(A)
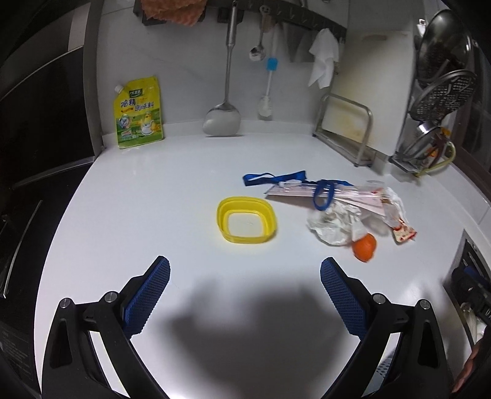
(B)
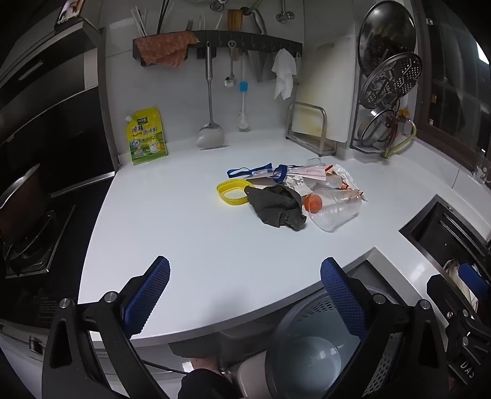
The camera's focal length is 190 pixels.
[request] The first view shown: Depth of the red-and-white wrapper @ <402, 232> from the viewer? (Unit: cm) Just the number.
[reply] 22.9
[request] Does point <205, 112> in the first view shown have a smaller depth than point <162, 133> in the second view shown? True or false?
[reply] True.
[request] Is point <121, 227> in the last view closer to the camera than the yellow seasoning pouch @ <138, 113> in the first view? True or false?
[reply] True.
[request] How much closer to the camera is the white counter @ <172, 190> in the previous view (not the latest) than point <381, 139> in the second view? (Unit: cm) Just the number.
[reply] 25.9
